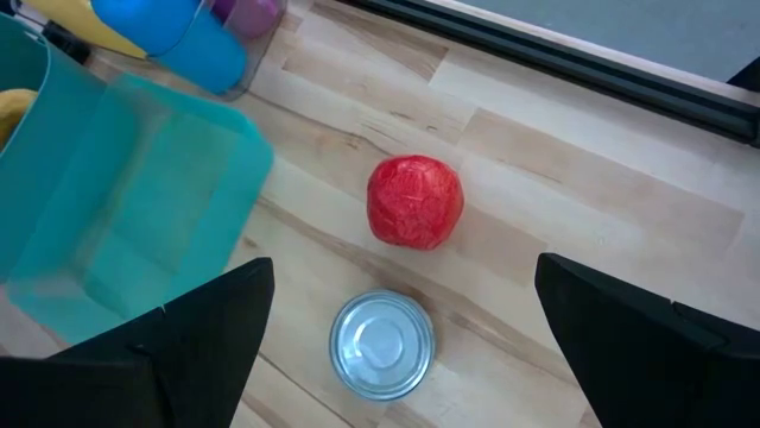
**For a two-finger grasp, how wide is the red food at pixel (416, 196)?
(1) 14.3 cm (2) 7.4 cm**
2

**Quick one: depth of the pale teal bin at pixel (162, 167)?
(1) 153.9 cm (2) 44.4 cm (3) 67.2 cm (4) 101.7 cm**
2

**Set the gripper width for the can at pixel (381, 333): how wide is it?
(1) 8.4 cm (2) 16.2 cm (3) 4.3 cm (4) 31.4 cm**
1

